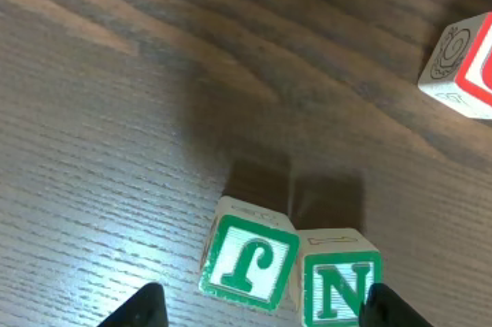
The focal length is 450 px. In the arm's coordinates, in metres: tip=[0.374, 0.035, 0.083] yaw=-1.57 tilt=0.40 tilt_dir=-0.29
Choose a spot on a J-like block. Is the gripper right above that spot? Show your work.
J-like block: at (248, 262)
Going straight down, the gripper lands at: (236, 236)
Error right in the picture ≈ 0.004 m
Error up in the picture ≈ -0.010 m
Picture right, in the arm's axes = (cos(yaw), sin(yaw)) = (cos(-1.57), sin(-1.57)) = (0.001, -1.000)
Picture up, in the arm's axes = (-sin(yaw), cos(yaw)) = (1.000, 0.001)
Move = error right × picture right + error up × picture up = 0.004 × (0.001, -1.000) + (-0.010) × (1.000, 0.001) = (-0.010, -0.004) m
Target = tip + move = (0.374, 0.035) + (-0.010, -0.004) = (0.364, 0.031) m
Length of the move = √((-0.010)² + (-0.004)²) = 0.011 m
Lined up (within 0.02 m)? 0.011 < 0.02, so yes
